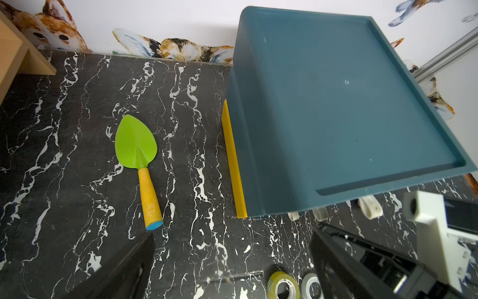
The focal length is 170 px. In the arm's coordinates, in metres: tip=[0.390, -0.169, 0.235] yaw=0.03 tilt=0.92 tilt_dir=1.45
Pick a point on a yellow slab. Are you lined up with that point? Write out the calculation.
Yellow slab: pixel (238, 192)
Going straight down, the gripper lands at: (209, 232)
Error right in the picture ≈ 0.040 m
Error up in the picture ≈ 0.057 m
Picture right, in the arm's axes = (cos(yaw), sin(yaw)) = (cos(0.03), sin(0.03)) = (1.000, 0.030)
Picture up, in the arm's axes = (-sin(yaw), cos(yaw)) = (-0.030, 1.000)
Move = error right · picture right + error up · picture up = 0.040 · (1.000, 0.030) + 0.057 · (-0.030, 1.000) = (0.038, 0.058) m
Goal = tip + move = (0.390, -0.169) + (0.038, 0.058) = (0.428, -0.111) m
Length of the move = √(0.038² + 0.058²) = 0.069 m
Lined up (within 0.02 m)? 0.069 ≥ 0.02, so no
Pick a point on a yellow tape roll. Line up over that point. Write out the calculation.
Yellow tape roll: pixel (279, 277)
Going straight down, the gripper lands at: (209, 232)
Error right in the picture ≈ 0.118 m
Error up in the picture ≈ -0.064 m
Picture right, in the arm's axes = (cos(yaw), sin(yaw)) = (cos(0.03), sin(0.03)) = (1.000, 0.030)
Picture up, in the arm's axes = (-sin(yaw), cos(yaw)) = (-0.030, 1.000)
Move = error right · picture right + error up · picture up = 0.118 · (1.000, 0.030) + (-0.064) · (-0.030, 1.000) = (0.120, -0.060) m
Goal = tip + move = (0.390, -0.169) + (0.120, -0.060) = (0.510, -0.229) m
Length of the move = √(0.120² + (-0.060)²) = 0.134 m
Already lined up (within 0.02 m)? 0.134 ≥ 0.02, so no
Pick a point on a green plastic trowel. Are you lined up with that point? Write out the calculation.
Green plastic trowel: pixel (135, 142)
Going straight down, the gripper lands at: (209, 232)
Error right in the picture ≈ -0.152 m
Error up in the picture ≈ 0.149 m
Picture right, in the arm's axes = (cos(yaw), sin(yaw)) = (cos(0.03), sin(0.03)) = (1.000, 0.030)
Picture up, in the arm's axes = (-sin(yaw), cos(yaw)) = (-0.030, 1.000)
Move = error right · picture right + error up · picture up = -0.152 · (1.000, 0.030) + 0.149 · (-0.030, 1.000) = (-0.156, 0.144) m
Goal = tip + move = (0.390, -0.169) + (-0.156, 0.144) = (0.234, -0.025) m
Length of the move = √((-0.156)² + 0.144²) = 0.212 m
Lined up (within 0.02 m)? 0.212 ≥ 0.02, so no
